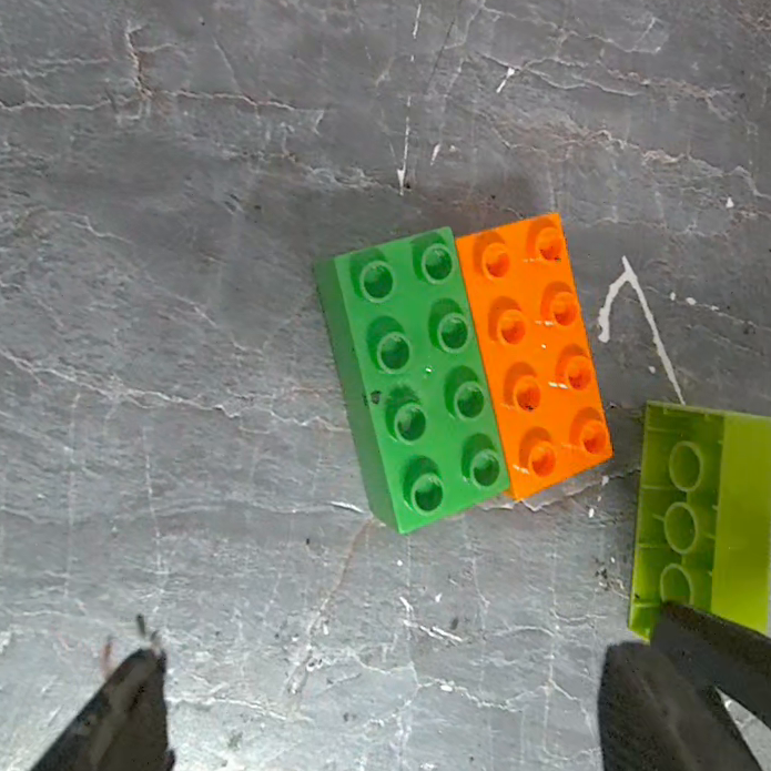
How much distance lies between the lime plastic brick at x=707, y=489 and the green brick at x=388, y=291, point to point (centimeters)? 10.4 centimeters
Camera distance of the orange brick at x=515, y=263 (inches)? 7.5 inches
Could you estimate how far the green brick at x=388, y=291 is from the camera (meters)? 0.174 meters
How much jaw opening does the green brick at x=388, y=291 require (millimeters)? 34 millimeters
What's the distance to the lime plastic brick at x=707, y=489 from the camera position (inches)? 7.9 inches
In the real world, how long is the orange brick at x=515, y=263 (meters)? 0.063 meters
